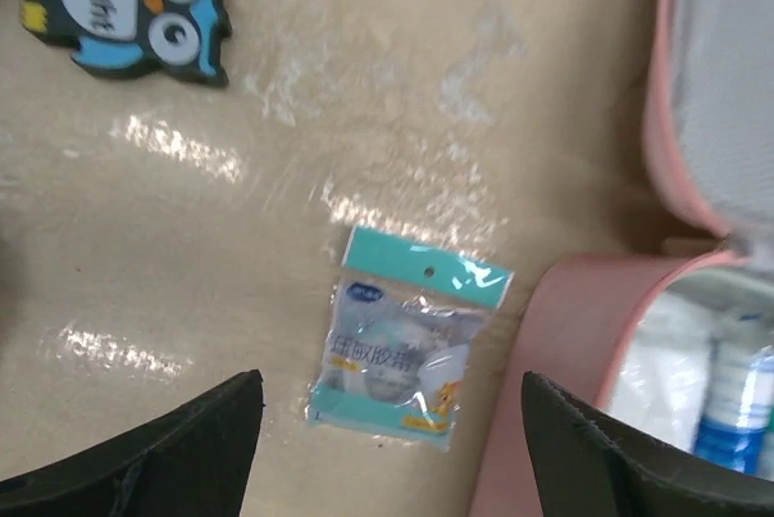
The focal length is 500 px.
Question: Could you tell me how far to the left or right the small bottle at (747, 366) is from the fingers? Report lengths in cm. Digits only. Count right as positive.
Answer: 17.9

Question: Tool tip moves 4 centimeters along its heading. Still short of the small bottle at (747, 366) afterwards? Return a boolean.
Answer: true

